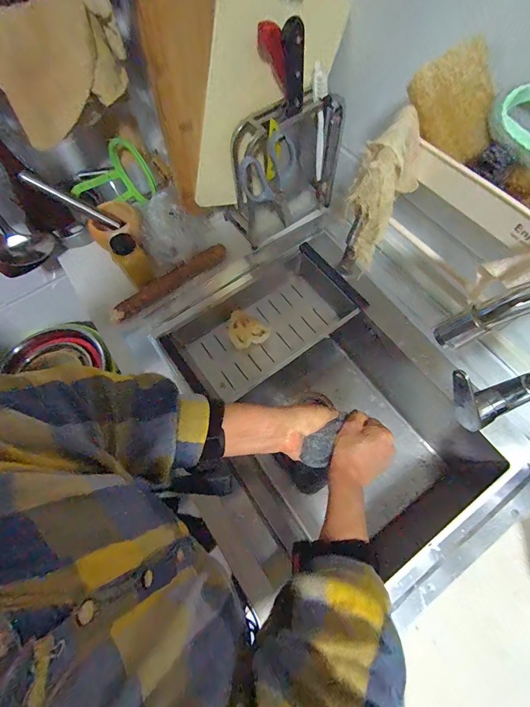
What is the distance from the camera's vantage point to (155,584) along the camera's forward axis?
0.24 meters

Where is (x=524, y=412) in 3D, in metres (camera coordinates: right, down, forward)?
(0.490, 0.111, 0.607)

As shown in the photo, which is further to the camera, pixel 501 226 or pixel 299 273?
pixel 299 273

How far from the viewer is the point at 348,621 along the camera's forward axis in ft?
0.88

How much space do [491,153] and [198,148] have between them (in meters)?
0.45

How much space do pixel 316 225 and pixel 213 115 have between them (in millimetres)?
315

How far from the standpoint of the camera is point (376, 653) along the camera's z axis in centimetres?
25.0

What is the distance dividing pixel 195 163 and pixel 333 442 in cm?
54.0

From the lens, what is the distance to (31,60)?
522 millimetres

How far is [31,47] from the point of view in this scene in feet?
1.66

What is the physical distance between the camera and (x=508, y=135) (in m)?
0.34

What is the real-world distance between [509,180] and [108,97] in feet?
2.03

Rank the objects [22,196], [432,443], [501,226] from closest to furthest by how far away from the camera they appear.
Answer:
[501,226], [22,196], [432,443]

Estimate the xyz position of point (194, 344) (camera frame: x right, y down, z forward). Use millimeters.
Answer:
(-144, -18, 659)

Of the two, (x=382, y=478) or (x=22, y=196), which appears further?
(x=382, y=478)

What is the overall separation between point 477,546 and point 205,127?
801 mm

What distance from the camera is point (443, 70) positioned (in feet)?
1.10

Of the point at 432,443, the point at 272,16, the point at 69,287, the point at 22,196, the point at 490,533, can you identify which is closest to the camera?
the point at 272,16

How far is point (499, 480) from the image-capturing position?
0.53 m

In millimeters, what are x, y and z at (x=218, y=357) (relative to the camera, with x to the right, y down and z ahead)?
(-97, 8, 664)

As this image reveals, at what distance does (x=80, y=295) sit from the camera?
3.348 ft

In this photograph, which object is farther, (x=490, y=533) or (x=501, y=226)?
(x=490, y=533)

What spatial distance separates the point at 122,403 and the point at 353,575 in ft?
0.94
